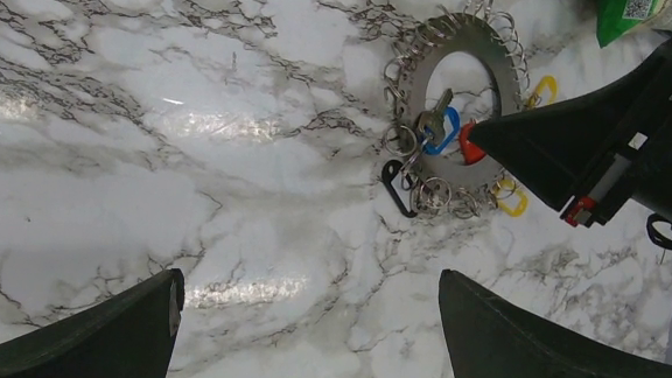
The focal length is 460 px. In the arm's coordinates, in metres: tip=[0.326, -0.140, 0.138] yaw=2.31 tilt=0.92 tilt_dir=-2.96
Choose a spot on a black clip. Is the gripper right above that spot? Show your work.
Black clip: pixel (391, 170)
Where the gripper would land: (188, 233)
Offset right in the image ≈ 0.146 m
Offset up in the image ≈ 0.031 m
Image right, in the arm's axes = (cos(yaw), sin(yaw)) = (cos(2.31), sin(2.31)) = (-0.674, 0.739)
Image up, in the arm's axes = (-sin(yaw), cos(yaw)) = (-0.739, -0.674)
Move = offset right * image right + offset up * image up = 0.146 * (-0.674, 0.739) + 0.031 * (-0.739, -0.674) = (-0.121, 0.087) m
Goal = tip + move = (0.326, -0.140) + (-0.121, 0.087) = (0.205, -0.053) m
Distance to move = sqrt((-0.121)^2 + 0.087^2) = 0.149 m
Lined up (within 0.02 m)? 0.149 >= 0.02, so no
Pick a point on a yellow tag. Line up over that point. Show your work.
Yellow tag: pixel (550, 83)
Where the gripper would land: (188, 233)
Offset right in the image ≈ 0.335 m
Offset up in the image ≈ 0.107 m
Image right, in the arm's axes = (cos(yaw), sin(yaw)) = (cos(2.31), sin(2.31)) = (-0.674, 0.739)
Image up, in the arm's axes = (-sin(yaw), cos(yaw)) = (-0.739, -0.674)
Move = offset right * image right + offset up * image up = 0.335 * (-0.674, 0.739) + 0.107 * (-0.739, -0.674) = (-0.305, 0.175) m
Goal = tip + move = (0.326, -0.140) + (-0.305, 0.175) = (0.021, 0.035) m
Distance to move = sqrt((-0.305)^2 + 0.175^2) = 0.352 m
Lined up before moving (within 0.02 m)? 0.352 >= 0.02, so no
